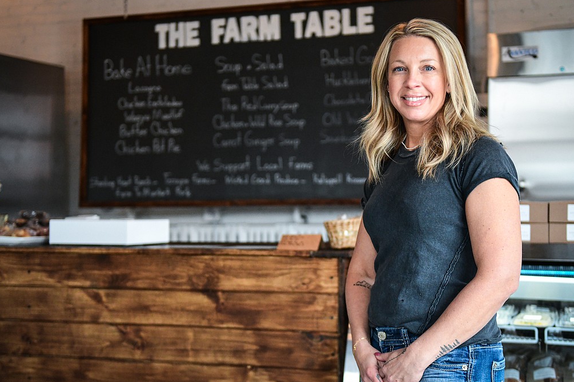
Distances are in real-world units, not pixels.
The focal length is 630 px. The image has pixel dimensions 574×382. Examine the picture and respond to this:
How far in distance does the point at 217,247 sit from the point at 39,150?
2.05 meters

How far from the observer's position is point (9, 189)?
3.89m

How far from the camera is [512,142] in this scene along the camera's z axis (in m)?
3.00

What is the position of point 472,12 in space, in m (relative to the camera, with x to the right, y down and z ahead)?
(1.09, -1.04, 3.70)

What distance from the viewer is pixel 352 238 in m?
2.51

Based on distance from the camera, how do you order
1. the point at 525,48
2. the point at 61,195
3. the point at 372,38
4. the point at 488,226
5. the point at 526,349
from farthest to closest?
the point at 61,195 > the point at 372,38 > the point at 525,48 > the point at 526,349 > the point at 488,226

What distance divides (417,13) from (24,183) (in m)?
2.61

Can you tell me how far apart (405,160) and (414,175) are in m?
0.08

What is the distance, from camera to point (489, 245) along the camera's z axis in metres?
1.20

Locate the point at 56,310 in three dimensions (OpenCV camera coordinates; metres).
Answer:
(-0.99, 0.51, 2.73)

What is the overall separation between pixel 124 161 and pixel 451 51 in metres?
3.04

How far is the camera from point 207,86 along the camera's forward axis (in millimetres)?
3932

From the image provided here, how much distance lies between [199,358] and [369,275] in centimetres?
121

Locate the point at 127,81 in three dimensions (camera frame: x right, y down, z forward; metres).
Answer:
(-1.02, -0.70, 4.07)

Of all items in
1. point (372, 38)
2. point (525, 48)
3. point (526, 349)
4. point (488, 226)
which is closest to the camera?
point (488, 226)

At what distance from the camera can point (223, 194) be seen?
3858 millimetres

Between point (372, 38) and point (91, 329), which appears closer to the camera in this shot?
point (91, 329)

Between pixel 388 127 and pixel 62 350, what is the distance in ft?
6.20

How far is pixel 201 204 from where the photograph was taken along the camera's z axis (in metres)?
3.88

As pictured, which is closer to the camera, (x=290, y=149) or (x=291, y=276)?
(x=291, y=276)

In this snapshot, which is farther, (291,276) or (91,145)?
(91,145)

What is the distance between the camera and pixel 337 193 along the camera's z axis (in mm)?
3669

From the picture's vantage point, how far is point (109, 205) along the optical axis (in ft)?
13.2
